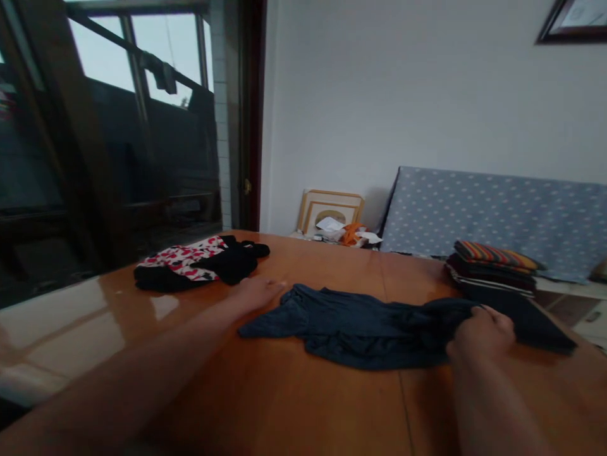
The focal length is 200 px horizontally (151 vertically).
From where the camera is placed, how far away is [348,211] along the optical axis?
5.230 ft

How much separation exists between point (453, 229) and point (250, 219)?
1416 mm

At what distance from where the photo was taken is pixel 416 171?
117.4 centimetres

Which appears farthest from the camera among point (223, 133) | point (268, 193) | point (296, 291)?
point (268, 193)

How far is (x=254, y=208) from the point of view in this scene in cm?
153.8

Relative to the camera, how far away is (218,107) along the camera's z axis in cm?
131.5

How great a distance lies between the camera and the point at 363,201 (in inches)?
59.56

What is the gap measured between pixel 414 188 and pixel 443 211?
0.272 metres

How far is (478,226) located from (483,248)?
2.787ft

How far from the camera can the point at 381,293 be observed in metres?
0.539

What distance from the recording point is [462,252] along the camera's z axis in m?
0.600

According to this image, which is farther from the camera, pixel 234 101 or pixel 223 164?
pixel 223 164

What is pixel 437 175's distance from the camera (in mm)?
1143

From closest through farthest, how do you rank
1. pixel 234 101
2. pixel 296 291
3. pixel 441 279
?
1. pixel 296 291
2. pixel 441 279
3. pixel 234 101

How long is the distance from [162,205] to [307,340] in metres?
1.743

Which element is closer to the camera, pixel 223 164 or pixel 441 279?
pixel 441 279

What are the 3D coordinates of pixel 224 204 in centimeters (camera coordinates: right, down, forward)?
(-60.5, -23.3, 162.0)

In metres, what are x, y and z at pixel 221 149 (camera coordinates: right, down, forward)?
(-0.551, -0.698, 1.435)

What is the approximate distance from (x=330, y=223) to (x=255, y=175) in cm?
70.1

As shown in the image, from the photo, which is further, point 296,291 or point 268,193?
point 268,193

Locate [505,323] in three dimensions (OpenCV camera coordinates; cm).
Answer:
(31.7, 19.9, 28.9)

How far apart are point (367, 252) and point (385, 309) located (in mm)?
434

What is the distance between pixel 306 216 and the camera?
1.689 meters
